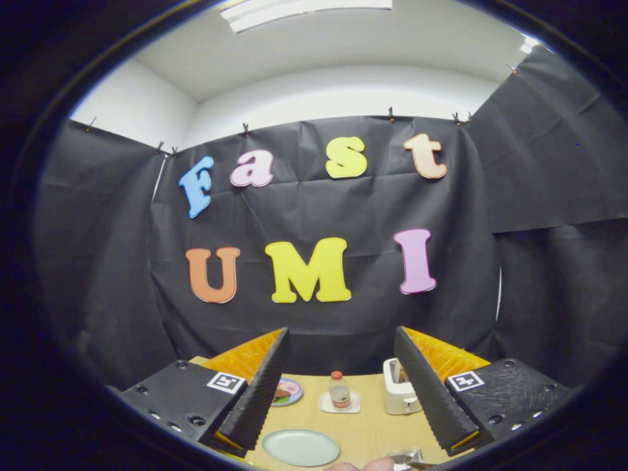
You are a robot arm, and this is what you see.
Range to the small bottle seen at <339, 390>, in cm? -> 40.3
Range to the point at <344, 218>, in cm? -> 87.0
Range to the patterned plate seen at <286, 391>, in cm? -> 55.9
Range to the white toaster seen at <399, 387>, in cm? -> 37.2
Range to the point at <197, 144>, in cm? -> 115.2
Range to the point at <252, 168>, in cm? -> 98.1
